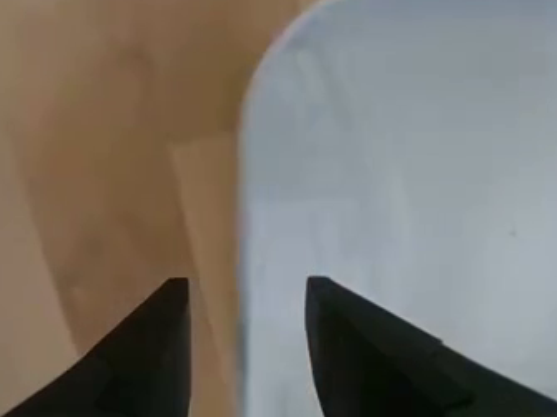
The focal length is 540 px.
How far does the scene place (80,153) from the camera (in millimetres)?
145

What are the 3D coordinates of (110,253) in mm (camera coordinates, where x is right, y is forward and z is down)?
(-50, 153, 13)

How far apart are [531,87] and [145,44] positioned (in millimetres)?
118

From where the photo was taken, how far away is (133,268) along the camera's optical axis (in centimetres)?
15.6

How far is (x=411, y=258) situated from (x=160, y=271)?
0.08 meters

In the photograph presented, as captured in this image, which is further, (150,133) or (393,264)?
(393,264)

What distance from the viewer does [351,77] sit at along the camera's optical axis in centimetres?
16.1

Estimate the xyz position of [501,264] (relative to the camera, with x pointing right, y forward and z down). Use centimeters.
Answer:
(7.3, 18.9, 1.9)

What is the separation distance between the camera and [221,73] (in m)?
0.15

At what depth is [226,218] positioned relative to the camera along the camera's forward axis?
159 mm

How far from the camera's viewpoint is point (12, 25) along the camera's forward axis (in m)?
0.13

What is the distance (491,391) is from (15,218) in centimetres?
13.0

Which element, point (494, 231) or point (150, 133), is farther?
point (494, 231)

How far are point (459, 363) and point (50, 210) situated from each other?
0.12m

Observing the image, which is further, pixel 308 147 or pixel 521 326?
pixel 521 326

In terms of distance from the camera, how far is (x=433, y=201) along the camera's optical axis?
0.18 m

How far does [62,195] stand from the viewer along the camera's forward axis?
14.7 cm

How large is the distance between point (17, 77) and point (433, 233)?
13.5cm

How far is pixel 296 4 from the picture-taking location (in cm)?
14.7

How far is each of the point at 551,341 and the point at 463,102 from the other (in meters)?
0.09

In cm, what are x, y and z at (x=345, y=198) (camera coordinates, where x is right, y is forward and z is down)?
(2.0, 17.0, -0.3)
